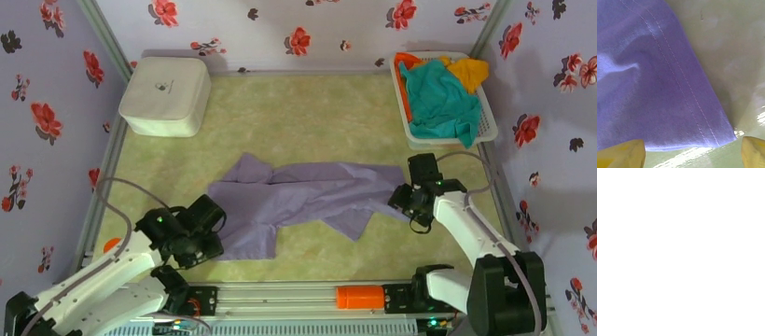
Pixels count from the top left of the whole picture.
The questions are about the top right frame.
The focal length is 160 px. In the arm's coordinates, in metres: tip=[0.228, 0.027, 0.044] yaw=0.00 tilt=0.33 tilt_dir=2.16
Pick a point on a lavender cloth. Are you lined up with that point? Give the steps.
Lavender cloth: pixel (631, 74)
Where the gripper would land: (699, 126)
Offset right in the image ≈ -0.051 m
Offset up in the image ≈ 0.039 m
Image right, in the arm's axes = (cos(yaw), sin(yaw)) = (cos(0.00), sin(0.00)) = (1.000, 0.000)
Image up, in the arm's axes = (-sin(yaw), cos(yaw)) = (0.000, 1.000)
Move = offset right * image right + offset up * image up = -0.051 * (1.000, 0.000) + 0.039 * (0.000, 1.000) = (-0.051, 0.039) m
Goal = tip + move = (0.228, 0.027) + (-0.051, 0.039) = (0.177, 0.066) m
Length of the move = sqrt((-0.051)^2 + 0.039^2) = 0.064 m
Lined up (within 0.02 m)? 0.064 >= 0.02, so no
